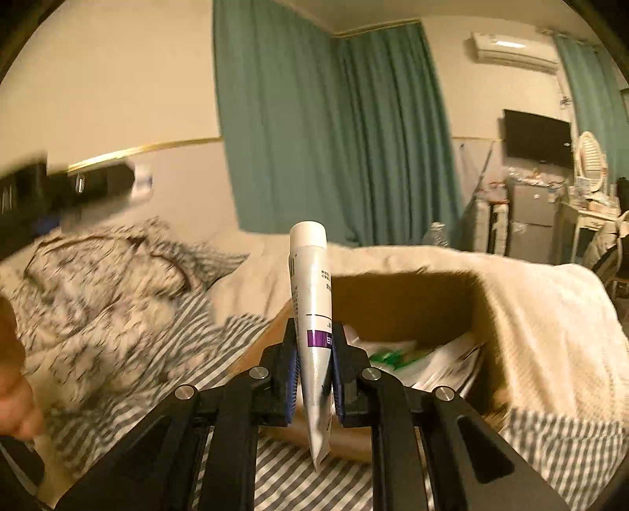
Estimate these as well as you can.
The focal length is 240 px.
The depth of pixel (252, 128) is 105 cm.
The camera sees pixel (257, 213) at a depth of 115 cm.
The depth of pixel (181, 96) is 68 cm.
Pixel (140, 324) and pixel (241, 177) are 84 cm apart.
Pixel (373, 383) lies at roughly 7 cm from the camera.
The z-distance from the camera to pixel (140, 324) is 37 cm.
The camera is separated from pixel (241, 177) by 103 cm.
